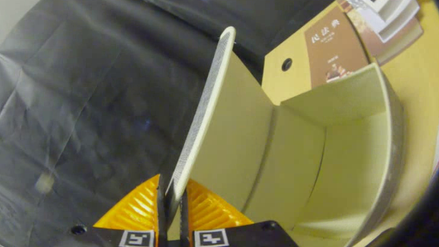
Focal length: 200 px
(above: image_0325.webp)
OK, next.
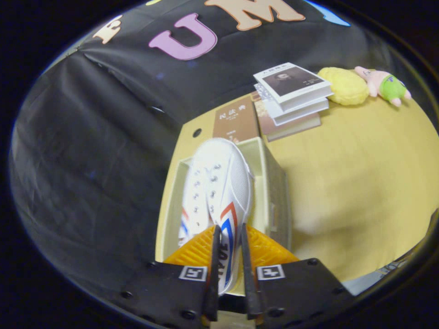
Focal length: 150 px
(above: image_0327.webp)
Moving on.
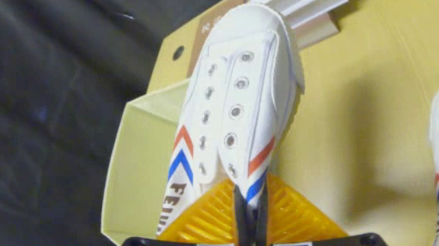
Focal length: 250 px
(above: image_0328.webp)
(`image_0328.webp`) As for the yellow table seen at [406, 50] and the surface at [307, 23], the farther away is the surface at [307, 23].
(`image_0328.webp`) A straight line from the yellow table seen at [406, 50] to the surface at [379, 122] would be 115 millimetres long.
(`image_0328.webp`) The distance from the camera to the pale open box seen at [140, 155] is 420 millimetres.
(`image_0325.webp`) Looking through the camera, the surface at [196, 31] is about 867 millimetres away.
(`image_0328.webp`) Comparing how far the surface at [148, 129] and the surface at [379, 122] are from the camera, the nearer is the surface at [379, 122].
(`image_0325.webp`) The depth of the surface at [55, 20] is 631 millimetres.
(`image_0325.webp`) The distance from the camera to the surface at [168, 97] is 782 millimetres.
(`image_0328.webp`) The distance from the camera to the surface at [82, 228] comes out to 699 millimetres.
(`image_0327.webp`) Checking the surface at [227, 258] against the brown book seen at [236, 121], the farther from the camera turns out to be the brown book seen at [236, 121].
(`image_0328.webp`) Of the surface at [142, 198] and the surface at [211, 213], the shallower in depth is the surface at [211, 213].
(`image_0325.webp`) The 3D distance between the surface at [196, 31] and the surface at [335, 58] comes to 701 millimetres.
